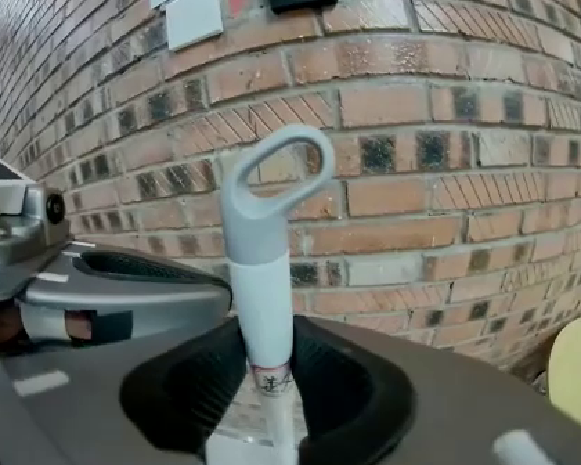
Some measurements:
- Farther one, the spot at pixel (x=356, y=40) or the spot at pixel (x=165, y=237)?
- the spot at pixel (x=165, y=237)
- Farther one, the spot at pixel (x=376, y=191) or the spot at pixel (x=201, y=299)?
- the spot at pixel (x=376, y=191)
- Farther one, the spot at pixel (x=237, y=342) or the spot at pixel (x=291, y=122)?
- the spot at pixel (x=291, y=122)
